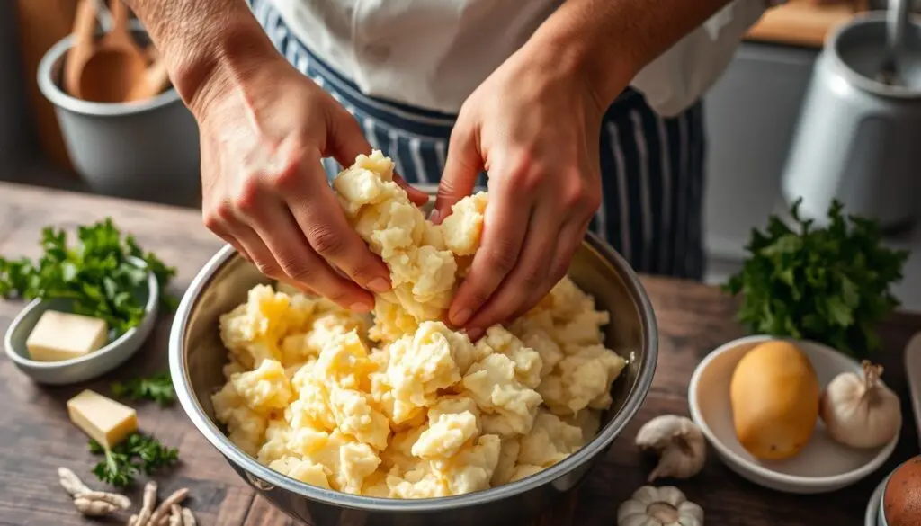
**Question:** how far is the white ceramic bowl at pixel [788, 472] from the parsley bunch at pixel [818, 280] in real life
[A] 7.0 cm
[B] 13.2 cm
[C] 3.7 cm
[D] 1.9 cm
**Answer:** [B] 13.2 cm

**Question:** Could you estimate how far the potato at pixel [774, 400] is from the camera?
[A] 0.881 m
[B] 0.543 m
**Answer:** [A] 0.881 m

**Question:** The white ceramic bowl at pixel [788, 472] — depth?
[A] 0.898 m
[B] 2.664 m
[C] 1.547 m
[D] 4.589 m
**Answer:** [A] 0.898 m

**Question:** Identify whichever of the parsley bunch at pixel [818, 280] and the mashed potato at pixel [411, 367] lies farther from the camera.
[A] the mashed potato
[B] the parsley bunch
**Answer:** [B] the parsley bunch

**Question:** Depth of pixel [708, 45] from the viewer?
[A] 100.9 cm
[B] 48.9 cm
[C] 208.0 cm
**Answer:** [A] 100.9 cm

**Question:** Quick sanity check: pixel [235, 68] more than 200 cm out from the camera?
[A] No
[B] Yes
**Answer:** [A] No

